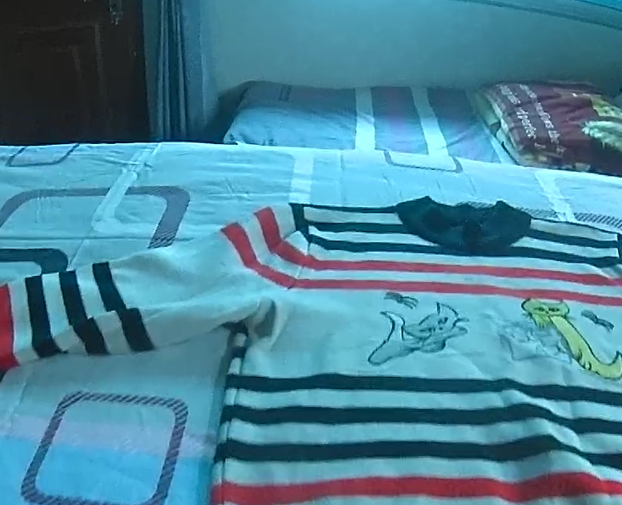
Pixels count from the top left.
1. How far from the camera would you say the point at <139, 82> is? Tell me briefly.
Roughly 86.4 inches.
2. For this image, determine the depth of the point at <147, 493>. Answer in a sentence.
That's 13.9 inches.
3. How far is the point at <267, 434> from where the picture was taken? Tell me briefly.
Maybe 15.4 inches.
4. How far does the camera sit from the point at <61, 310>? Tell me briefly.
Approximately 20.1 inches.
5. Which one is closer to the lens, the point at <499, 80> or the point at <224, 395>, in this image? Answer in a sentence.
The point at <224, 395> sits closer.
